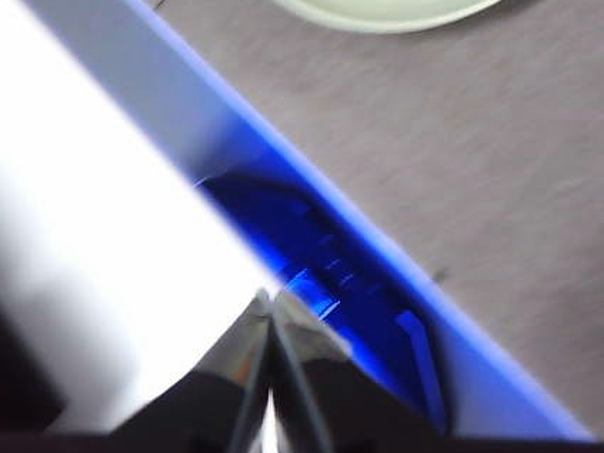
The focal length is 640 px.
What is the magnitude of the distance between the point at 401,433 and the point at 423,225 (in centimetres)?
24.5

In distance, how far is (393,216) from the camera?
1.068 feet

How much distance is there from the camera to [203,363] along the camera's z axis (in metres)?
0.100

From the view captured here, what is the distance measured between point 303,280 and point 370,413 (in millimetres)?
856

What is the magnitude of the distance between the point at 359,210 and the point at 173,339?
0.120 m

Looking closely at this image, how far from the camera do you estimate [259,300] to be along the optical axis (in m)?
0.127

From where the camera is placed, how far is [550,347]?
30.5 cm

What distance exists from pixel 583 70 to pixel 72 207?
278 millimetres

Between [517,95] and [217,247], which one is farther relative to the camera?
[217,247]

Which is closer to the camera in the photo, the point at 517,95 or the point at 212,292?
the point at 517,95

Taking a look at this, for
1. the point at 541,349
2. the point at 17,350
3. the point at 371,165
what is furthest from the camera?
the point at 17,350

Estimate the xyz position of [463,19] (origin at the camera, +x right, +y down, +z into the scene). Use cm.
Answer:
(8.2, -10.5, 32.5)

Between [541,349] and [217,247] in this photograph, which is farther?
[217,247]

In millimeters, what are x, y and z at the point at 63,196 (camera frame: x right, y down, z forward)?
(-137, -17, 365)

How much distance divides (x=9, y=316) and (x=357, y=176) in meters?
0.214

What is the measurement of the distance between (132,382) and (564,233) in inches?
9.10

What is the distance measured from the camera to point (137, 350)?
348mm

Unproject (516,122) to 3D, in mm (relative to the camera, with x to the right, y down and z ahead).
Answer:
(104, -51, 316)

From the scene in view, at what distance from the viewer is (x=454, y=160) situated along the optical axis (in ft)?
1.052

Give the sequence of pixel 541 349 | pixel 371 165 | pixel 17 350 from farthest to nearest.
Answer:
pixel 17 350, pixel 371 165, pixel 541 349

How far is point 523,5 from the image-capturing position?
0.319 m

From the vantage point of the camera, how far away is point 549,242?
308 mm

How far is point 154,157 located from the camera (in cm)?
35.5
